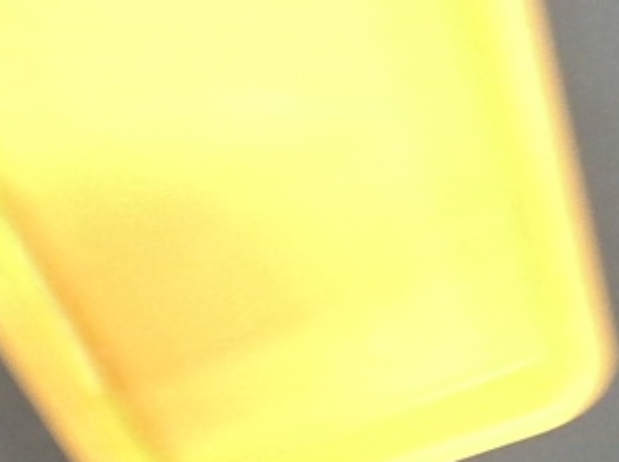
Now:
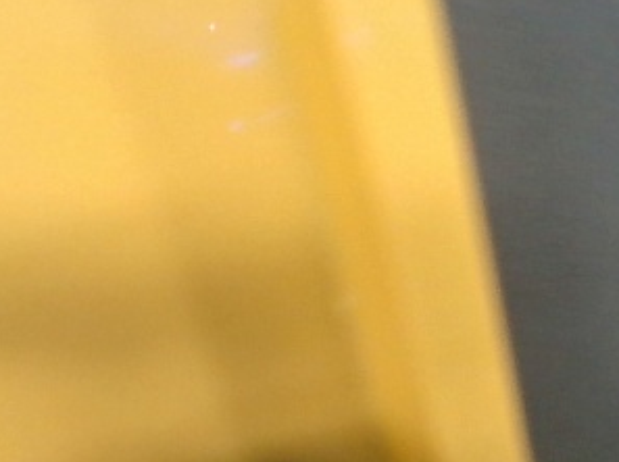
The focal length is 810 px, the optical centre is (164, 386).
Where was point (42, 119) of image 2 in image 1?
out of view
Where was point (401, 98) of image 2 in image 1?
out of view
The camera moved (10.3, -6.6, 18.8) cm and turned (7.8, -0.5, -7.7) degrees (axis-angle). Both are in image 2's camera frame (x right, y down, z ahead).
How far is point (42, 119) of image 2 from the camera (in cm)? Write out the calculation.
Same point in image 1: out of view, so can't triangulate
Estimated depth ≈ 15.6 cm
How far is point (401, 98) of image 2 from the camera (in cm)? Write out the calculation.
Same point in image 1: out of view, so can't triangulate
Estimated depth ≈ 12.9 cm
